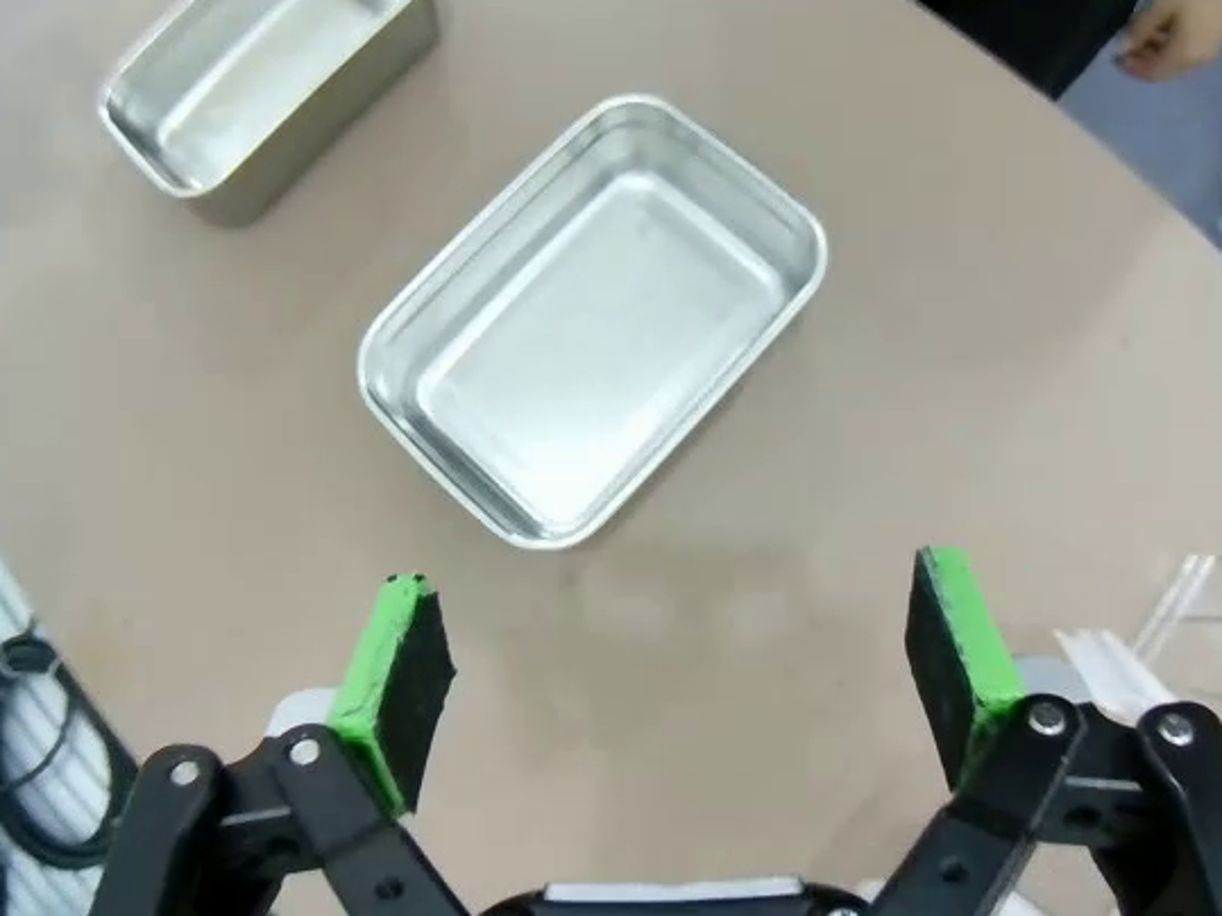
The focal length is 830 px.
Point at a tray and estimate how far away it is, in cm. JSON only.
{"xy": [567, 338], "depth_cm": 38.5}
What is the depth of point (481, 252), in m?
0.357
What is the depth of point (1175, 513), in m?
0.364
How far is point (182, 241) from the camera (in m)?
0.401
